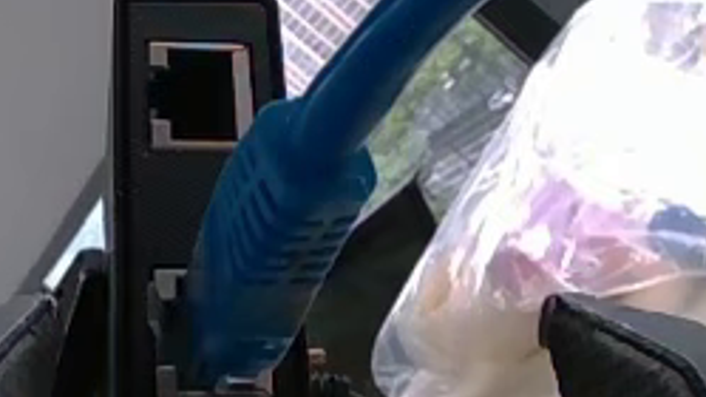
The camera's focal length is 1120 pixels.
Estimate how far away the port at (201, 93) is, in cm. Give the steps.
True size ≈ 1.2 cm
Edges: (201, 43), (201, 148)
Size in pixels = 148 − 43 = 105 px
Distance = focal length × true size / size in pixels = 1120 × 1.2 / 105 = 12.8 cm
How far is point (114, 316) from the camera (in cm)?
11.6
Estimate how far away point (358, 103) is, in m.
0.074
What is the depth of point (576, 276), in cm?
54.2
